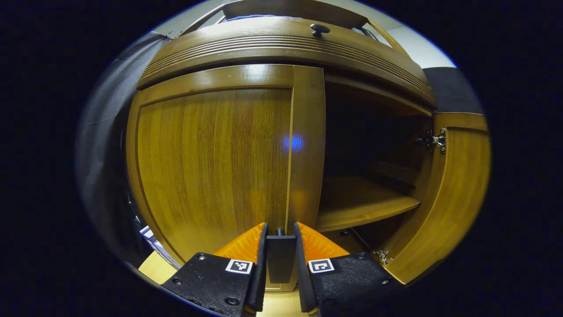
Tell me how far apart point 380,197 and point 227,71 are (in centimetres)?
35.2

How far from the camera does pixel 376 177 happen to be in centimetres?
35.6

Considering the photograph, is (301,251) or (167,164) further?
(167,164)

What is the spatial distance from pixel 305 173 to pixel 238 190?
68 millimetres

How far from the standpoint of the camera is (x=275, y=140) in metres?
0.125

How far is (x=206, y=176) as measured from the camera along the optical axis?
4.93 inches

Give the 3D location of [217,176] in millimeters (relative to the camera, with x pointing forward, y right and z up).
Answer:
(126, -63, -18)

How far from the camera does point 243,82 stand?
0.357 feet

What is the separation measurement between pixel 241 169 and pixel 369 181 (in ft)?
1.265

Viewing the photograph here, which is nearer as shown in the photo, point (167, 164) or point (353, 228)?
point (167, 164)

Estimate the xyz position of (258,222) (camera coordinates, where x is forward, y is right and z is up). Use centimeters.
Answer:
(13.7, -2.5, -7.6)

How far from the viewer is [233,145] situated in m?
0.123

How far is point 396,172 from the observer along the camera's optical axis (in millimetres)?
271

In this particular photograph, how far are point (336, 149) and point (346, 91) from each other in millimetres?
315

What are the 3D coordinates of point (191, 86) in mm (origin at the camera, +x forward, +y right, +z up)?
(103, -92, 86)

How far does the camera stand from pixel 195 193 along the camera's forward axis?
12.8cm

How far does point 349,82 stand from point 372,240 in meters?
0.476

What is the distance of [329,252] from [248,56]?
20.5 centimetres

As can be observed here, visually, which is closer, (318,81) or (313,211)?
(318,81)

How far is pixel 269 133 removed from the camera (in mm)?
123

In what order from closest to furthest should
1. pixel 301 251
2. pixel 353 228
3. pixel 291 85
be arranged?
pixel 301 251
pixel 291 85
pixel 353 228

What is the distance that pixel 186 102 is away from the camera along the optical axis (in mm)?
109

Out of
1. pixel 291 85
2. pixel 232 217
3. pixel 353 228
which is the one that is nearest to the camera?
pixel 291 85
